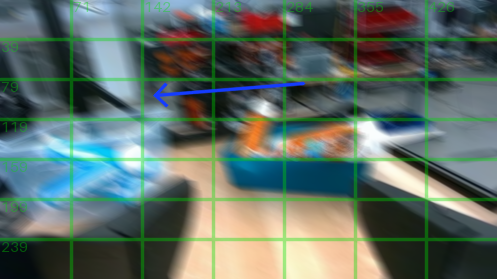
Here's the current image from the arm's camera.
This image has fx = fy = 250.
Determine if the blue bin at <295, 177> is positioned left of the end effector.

No.

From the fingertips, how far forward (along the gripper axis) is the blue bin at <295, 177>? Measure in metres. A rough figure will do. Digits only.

0.28

